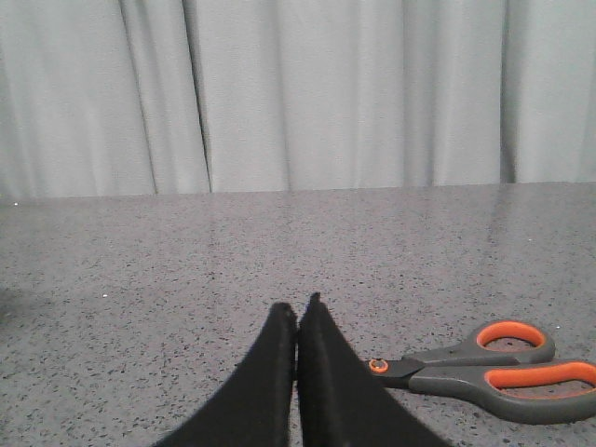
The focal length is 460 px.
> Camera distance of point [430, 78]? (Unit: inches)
~23.4 inches
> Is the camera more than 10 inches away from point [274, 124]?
yep
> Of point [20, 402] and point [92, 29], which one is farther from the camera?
point [92, 29]
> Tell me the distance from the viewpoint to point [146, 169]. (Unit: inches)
~23.5 inches
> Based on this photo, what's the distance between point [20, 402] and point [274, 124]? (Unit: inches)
~16.4 inches
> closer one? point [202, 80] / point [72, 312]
point [72, 312]
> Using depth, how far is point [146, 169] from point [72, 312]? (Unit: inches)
~11.5 inches
